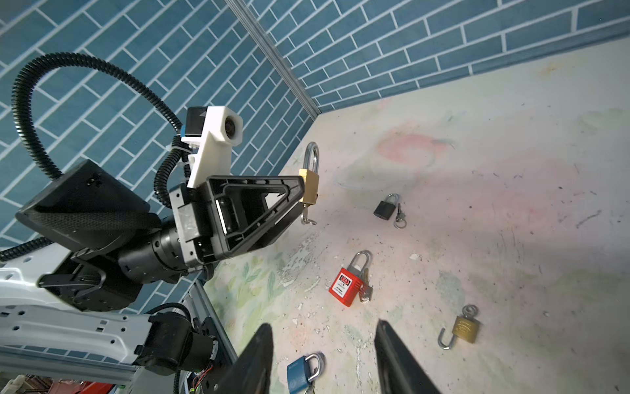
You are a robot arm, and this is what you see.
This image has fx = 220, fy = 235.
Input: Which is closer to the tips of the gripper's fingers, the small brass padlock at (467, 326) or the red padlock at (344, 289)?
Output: the small brass padlock
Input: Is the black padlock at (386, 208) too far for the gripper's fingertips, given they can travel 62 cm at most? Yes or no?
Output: no
